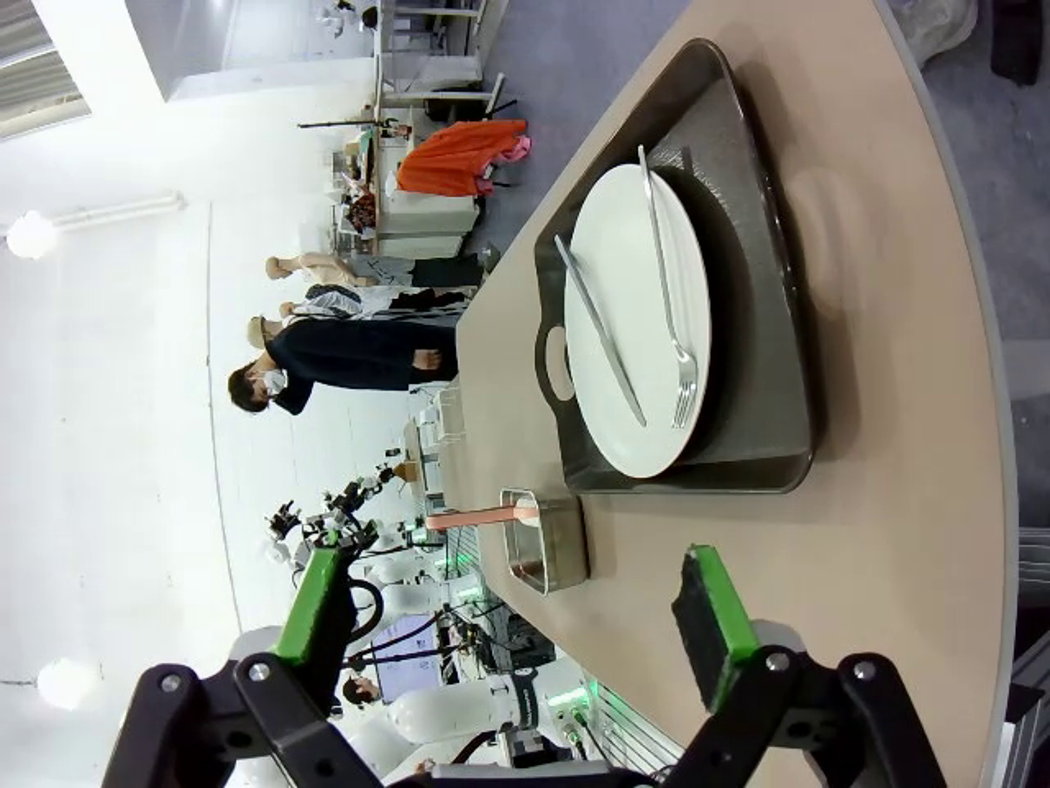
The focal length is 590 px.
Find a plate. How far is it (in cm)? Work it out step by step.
Position in the image: (642, 314)
Endpoints: (637, 166), (637, 476)
Span in the image = 476 - 166 = 310 px
Physical span ~ 25.5 cm
Depth = focal length * physical span / span in the image = 590 * 25.5 / 310 = 48.5 cm
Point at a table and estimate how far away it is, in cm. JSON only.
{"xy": [886, 411], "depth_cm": 26.6}
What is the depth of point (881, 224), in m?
0.25
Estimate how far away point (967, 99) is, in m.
0.80
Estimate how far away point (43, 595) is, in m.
3.50
